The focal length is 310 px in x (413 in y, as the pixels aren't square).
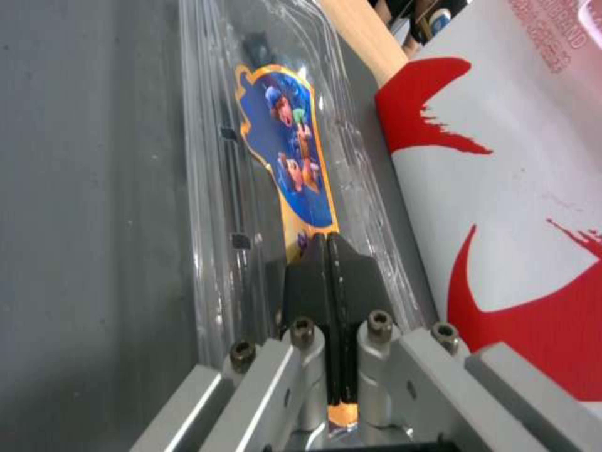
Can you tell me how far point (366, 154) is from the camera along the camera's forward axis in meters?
0.291

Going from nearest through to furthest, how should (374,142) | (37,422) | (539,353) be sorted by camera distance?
(37,422)
(539,353)
(374,142)

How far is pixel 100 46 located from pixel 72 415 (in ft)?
0.325

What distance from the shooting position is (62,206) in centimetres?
8.8

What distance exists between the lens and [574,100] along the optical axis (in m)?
0.218

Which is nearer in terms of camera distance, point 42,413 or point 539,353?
point 42,413

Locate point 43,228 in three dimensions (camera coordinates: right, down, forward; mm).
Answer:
(-71, 0, 83)

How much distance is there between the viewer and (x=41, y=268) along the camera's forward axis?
3.13 inches

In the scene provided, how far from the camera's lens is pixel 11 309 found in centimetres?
7.3

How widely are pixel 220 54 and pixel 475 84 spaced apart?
0.229 metres

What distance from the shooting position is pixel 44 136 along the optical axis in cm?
9.1

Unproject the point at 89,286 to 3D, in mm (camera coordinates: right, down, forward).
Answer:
(-61, 13, 86)

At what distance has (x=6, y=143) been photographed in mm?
84

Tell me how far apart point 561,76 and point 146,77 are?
283 millimetres

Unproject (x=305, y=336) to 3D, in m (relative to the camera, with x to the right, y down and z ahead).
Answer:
(0.001, 0.025, 0.094)

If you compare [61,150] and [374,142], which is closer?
[61,150]

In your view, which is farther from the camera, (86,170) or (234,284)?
(234,284)

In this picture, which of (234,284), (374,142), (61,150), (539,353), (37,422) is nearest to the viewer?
(37,422)

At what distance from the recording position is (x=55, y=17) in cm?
10.7

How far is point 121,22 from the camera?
12.7 cm

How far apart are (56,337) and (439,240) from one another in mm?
272

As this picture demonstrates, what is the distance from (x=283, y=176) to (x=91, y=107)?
88mm

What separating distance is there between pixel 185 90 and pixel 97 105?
0.050 meters
